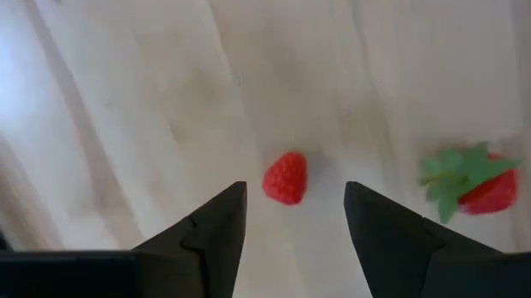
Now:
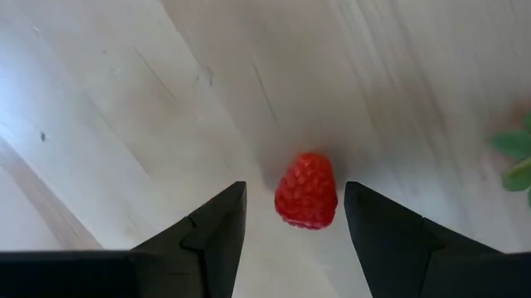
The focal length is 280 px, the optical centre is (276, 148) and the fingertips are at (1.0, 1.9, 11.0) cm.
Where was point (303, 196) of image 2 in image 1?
[283, 181]
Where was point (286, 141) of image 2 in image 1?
[281, 138]
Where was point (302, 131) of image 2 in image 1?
[293, 132]
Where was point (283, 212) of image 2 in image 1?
[268, 191]
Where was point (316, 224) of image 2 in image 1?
[292, 200]
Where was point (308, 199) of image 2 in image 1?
[286, 183]
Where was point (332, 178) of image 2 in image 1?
[305, 170]
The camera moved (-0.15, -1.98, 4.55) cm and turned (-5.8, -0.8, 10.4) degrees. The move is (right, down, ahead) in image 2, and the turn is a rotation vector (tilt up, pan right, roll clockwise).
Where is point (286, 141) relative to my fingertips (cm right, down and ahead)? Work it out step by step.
Same point in image 1: (281, 138)
Lens distortion: small
Without the rotation = (281, 138) rotated by (5.8, 0.8, -10.4) degrees = (280, 108)
Disparity in y = 108 - 141 = -33 px
Pixels from centre = 108 - 148 = -40 px
Depth = (focal length · move down - pixels from centre · move ahead) / disparity = (280 · (-1.98) - (-40) · 4.55) / (-33) = (-554.4 - (-182)) / (-33) = -372.4 / (-33) = 11.3 cm
Right of the camera = (x - centre x) · depth / focal length = (286 - 276) · 11.3 / 280 = 0.4 cm
Down from the camera = (y - centre y) · depth / focal length = (141 - 148) · 11.3 / 280 = -0.3 cm
Offset = (right, down, depth) - fingertips = (0.4, -0.3, 11.3) - (1.0, 1.9, 11.0) = (-0.6, -2.2, 0.3) cm
Between the fingers? no
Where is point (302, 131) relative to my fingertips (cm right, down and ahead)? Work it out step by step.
Same point in image 1: (293, 132)
Lens distortion: small
Without the rotation = (293, 132) rotated by (5.8, 0.8, -10.4) degrees = (291, 100)
Disparity in y = 100 - 131 = -31 px
Pixels from centre = 100 - 148 = -48 px
Depth = (focal length · move down - pixels from centre · move ahead) / disparity = (280 · (-1.98) - (-48) · 4.55) / (-31) = (-554.4 - (-218.4)) / (-31) = -336 / (-31) = 10.8 cm
Right of the camera = (x - centre x) · depth / focal length = (302 - 276) · 10.8 / 280 = 1.0 cm
Down from the camera = (y - centre y) · depth / focal length = (131 - 148) · 10.8 / 280 = -0.7 cm
Offset = (right, down, depth) - fingertips = (1.0, -0.7, 10.8) - (1.0, 1.9, 11.0) = (0.0, -2.6, -0.2) cm
Between the fingers? no
